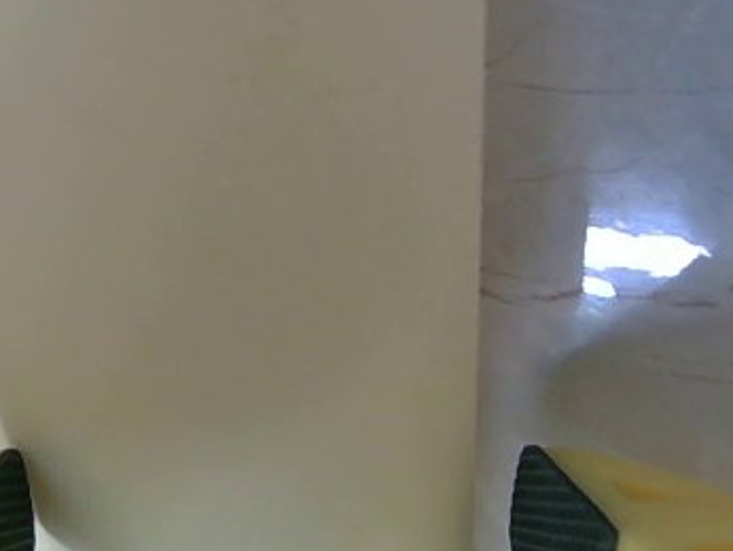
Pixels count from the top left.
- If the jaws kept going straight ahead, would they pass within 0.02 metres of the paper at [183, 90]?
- No.
